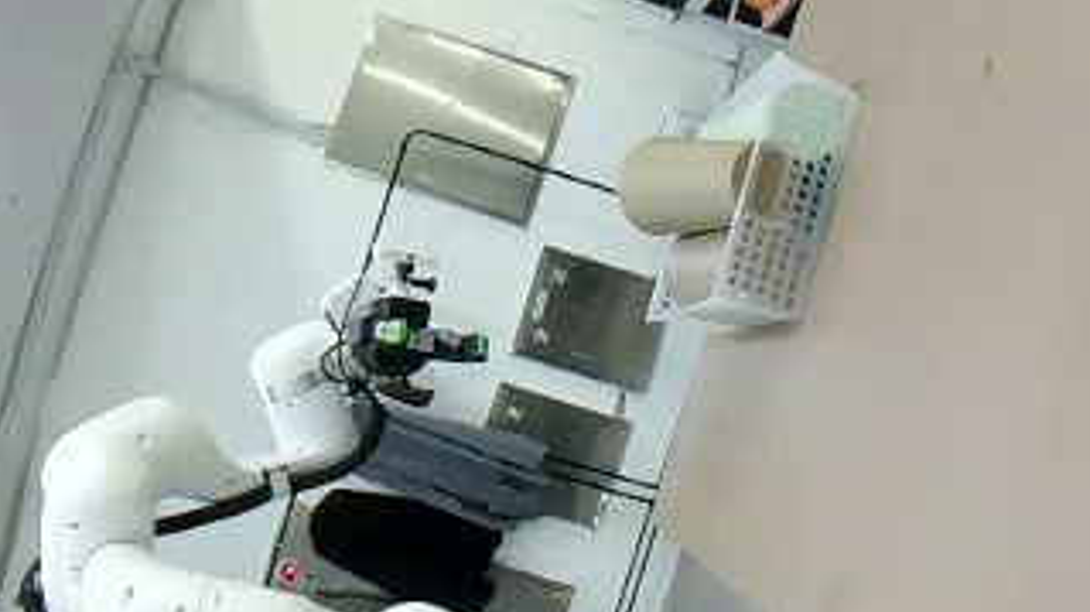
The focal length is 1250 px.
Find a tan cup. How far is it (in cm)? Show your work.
Pixel: (674, 186)
Edges: (702, 141), (702, 230)
Size in the image = 230 − 141 = 89 px
Actual size ≈ 7.2 cm
Distance from the camera = focal length × actual size / size in the image = 1250 × 7.2 / 89 = 101.1 cm
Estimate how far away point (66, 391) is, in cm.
412.2
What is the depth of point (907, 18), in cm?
88.1
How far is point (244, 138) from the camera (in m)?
4.199
